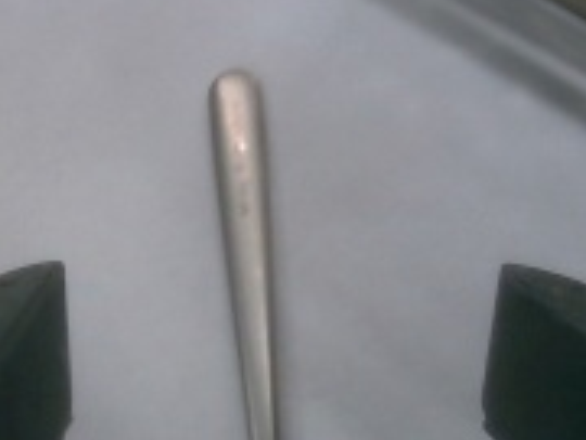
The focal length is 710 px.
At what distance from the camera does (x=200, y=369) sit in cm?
16.7

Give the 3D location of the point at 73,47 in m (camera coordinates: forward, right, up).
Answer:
(0.187, -0.059, 0.046)

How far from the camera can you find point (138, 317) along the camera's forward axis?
170 millimetres

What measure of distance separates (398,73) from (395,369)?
73 mm

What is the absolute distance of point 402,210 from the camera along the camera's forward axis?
174 millimetres

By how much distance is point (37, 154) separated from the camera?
180mm

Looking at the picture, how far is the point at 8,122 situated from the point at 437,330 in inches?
4.79

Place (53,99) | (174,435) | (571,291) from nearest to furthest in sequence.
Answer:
(571,291)
(174,435)
(53,99)

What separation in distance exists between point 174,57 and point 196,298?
0.064 metres

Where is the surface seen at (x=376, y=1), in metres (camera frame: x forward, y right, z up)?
(0.187, 0.020, 0.055)

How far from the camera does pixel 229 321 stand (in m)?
0.169

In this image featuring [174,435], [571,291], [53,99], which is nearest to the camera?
[571,291]

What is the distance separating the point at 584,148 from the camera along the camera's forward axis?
0.578 feet

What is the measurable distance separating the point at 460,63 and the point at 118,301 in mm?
103

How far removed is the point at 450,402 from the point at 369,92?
0.252ft

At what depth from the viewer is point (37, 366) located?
0.082 m

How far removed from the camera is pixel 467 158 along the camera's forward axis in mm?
176

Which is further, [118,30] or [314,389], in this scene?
[118,30]

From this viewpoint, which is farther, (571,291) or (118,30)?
(118,30)

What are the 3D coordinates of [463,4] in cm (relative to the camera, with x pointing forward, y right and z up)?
(18.5, 4.2, 5.3)

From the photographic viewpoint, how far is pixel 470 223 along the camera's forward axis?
173mm

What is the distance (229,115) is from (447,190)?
57 millimetres

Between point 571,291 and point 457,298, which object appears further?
point 457,298
